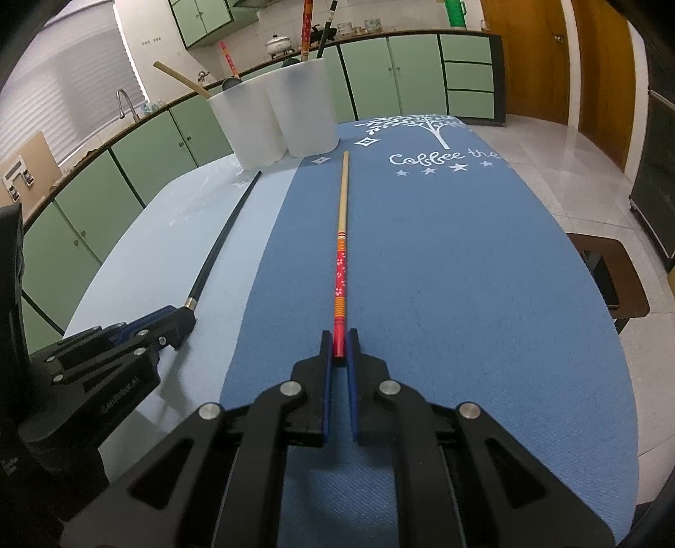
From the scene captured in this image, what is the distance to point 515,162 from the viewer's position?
1110 millimetres

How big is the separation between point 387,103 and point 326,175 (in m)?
1.891

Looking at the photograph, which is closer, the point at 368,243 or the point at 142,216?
the point at 368,243

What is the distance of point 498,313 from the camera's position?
0.373ft

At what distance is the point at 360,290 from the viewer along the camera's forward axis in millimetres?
146

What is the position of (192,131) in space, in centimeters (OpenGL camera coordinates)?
(-100.2, 98.9, -135.9)

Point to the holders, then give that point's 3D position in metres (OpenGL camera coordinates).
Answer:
(271, 119), at (-0.085, 0.196, -0.275)

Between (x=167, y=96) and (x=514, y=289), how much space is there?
8.730 feet

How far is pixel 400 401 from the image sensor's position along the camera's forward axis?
0.067 m

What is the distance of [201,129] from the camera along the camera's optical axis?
1439 millimetres

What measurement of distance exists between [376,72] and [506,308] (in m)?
2.035

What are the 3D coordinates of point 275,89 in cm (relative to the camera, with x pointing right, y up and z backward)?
(-7.2, 21.2, -23.3)

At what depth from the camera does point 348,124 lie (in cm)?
36.2

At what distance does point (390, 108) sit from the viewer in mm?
1672

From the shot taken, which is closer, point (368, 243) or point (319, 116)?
point (368, 243)

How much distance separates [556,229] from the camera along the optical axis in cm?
13.6

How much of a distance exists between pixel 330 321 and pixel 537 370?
111mm

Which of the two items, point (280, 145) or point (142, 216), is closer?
point (280, 145)
